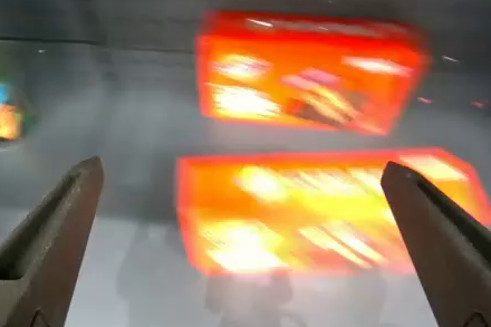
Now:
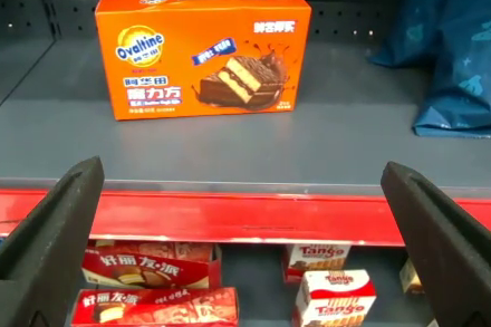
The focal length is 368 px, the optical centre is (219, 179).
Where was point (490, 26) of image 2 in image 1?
out of view
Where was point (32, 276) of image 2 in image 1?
on the gripper
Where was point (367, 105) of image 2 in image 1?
hidden
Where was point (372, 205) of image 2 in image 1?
out of view
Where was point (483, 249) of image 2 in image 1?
on the gripper
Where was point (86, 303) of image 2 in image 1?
out of view
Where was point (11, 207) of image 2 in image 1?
out of view
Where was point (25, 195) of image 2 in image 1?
out of view
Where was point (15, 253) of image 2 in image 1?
on the gripper
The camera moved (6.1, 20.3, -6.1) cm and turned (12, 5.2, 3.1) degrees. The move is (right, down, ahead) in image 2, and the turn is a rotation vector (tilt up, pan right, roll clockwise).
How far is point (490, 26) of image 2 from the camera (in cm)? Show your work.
Match in image 1: out of view, so can't triangulate
Estimated depth ≈ 30.8 cm
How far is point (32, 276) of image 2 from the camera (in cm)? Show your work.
Match in image 1: it moves with the camera, so can't triangulate
Estimated depth ≈ 7.5 cm
